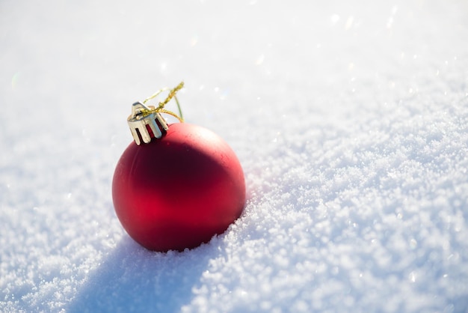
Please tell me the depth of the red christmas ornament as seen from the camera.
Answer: 29.9 centimetres
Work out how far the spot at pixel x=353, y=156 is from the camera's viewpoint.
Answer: 35.1 centimetres
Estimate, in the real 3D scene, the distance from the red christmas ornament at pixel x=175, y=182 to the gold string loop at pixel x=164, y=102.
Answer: 3.8 centimetres
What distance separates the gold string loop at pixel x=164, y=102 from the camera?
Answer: 31.1 centimetres
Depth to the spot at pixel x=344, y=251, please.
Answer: 29.5 centimetres
